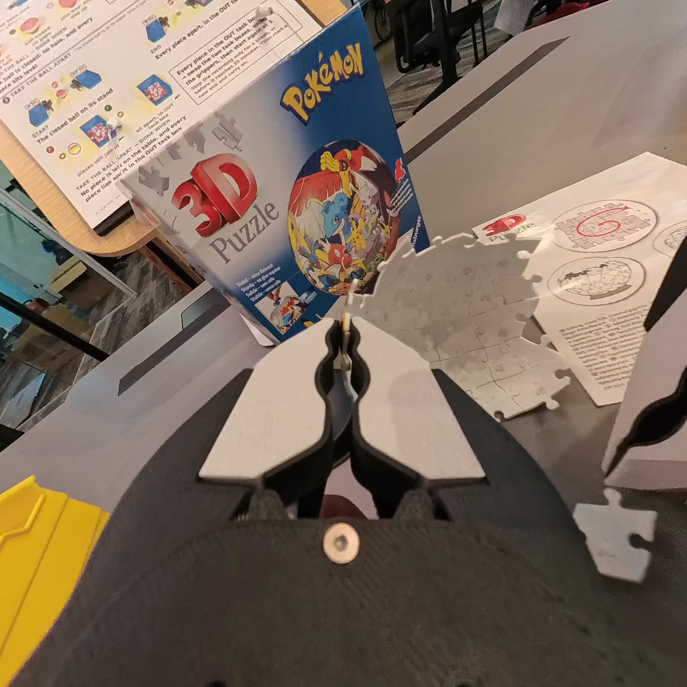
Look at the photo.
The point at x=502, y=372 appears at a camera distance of 7 inches.
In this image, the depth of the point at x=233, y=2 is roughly 11 inches.
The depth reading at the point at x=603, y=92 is 13 inches.
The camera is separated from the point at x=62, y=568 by 7 inches.
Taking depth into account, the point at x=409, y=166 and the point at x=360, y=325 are 18 inches apart.
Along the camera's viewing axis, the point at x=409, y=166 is 19 inches out.
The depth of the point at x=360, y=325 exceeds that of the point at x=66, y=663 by 3 inches.
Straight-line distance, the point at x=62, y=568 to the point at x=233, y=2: 19 inches.
